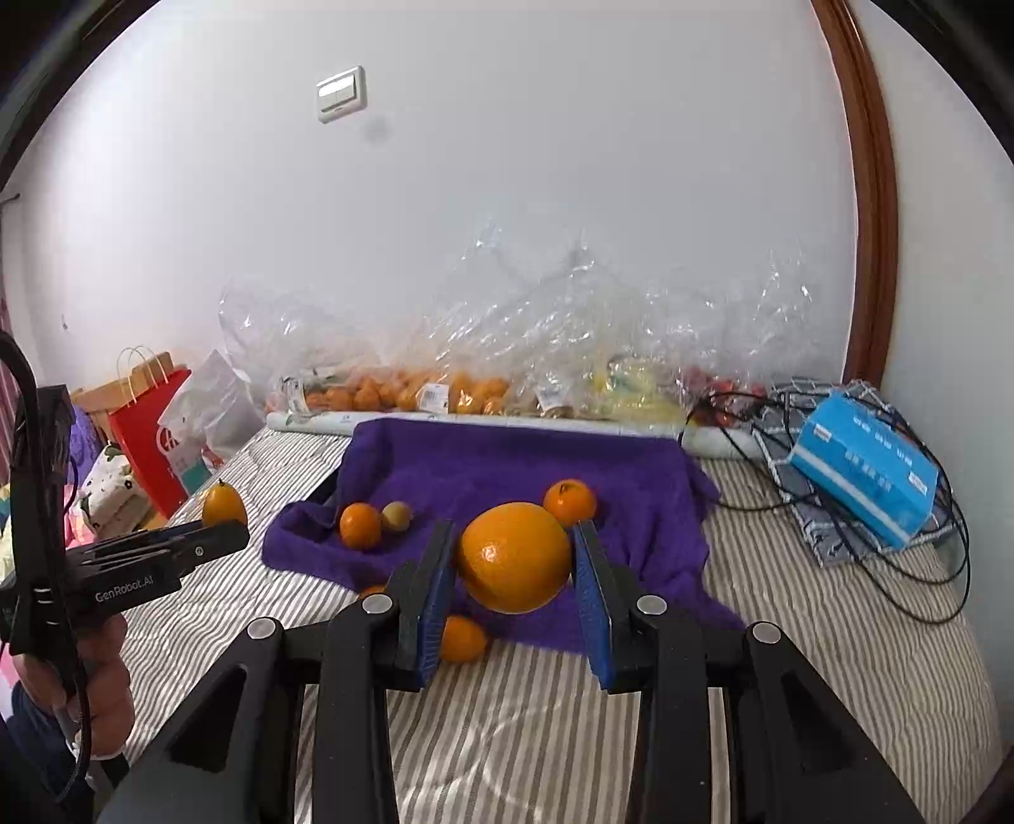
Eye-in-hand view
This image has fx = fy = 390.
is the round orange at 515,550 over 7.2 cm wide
Nope
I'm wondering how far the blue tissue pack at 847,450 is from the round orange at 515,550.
32.0 cm
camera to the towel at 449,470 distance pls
40.5 cm
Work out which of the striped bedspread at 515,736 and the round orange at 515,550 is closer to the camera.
The round orange
